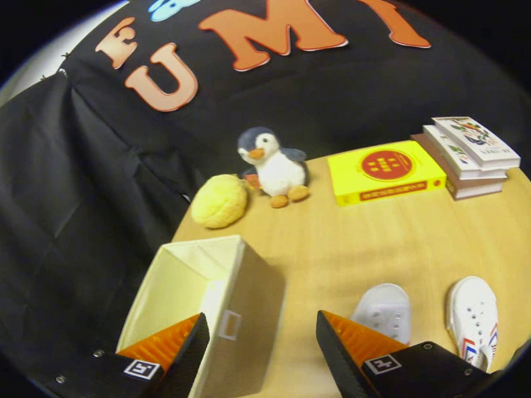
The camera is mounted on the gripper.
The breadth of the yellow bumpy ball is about 5.9 inches.
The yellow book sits 16.0 inches from the camera.
